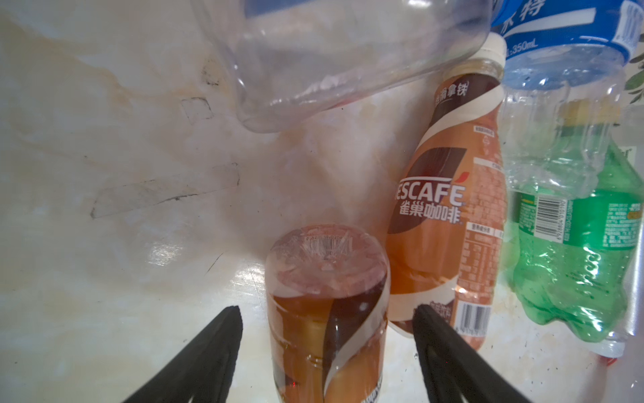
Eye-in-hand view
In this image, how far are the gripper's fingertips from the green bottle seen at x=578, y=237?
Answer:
Around 187 millimetres, I'd say.
